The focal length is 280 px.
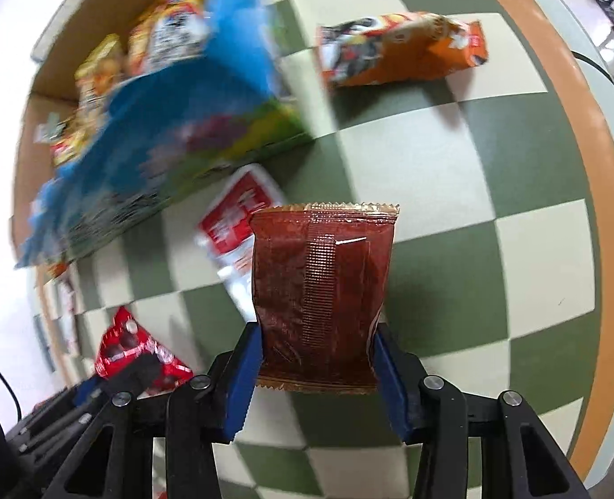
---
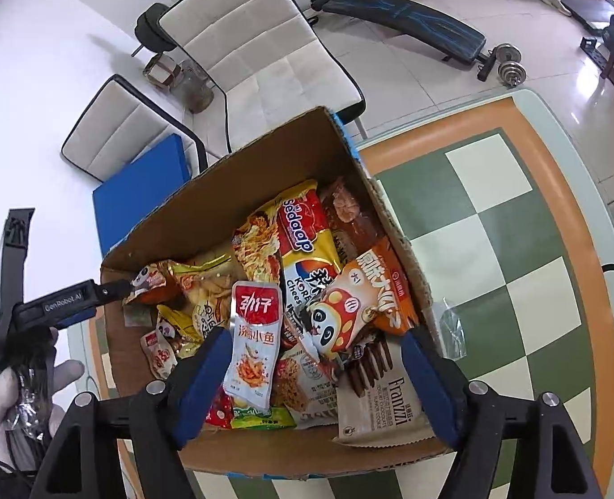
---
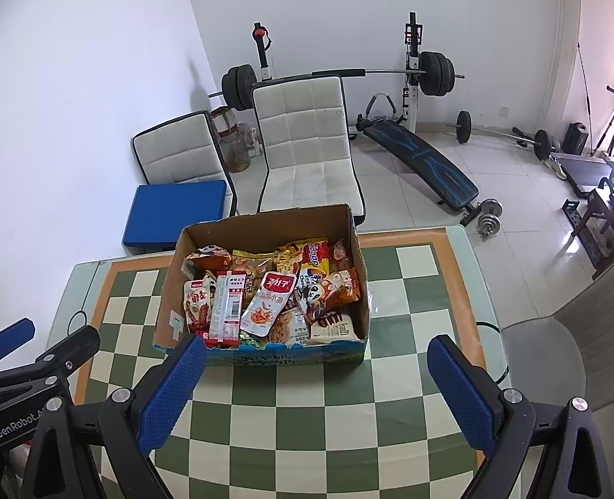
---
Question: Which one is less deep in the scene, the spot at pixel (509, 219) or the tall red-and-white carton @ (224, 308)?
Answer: tall red-and-white carton @ (224, 308)

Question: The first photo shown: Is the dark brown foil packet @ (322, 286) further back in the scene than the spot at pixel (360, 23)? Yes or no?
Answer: No

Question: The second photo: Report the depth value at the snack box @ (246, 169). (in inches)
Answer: 8.7

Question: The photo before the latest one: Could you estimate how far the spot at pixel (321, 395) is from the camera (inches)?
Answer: 8.3

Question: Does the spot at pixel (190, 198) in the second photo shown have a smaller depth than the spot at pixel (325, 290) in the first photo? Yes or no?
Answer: No

